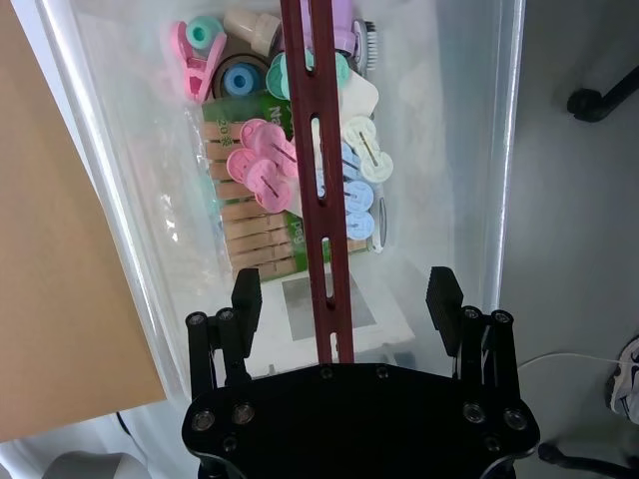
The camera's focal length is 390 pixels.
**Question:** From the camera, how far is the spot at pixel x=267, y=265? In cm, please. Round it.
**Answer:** 32

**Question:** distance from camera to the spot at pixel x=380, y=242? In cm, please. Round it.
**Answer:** 35

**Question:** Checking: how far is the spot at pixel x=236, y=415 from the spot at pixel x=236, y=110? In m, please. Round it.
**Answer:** 0.23

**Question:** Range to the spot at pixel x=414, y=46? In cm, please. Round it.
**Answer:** 29

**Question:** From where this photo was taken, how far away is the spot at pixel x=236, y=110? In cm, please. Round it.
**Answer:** 28

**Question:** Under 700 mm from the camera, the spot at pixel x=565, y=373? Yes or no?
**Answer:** no

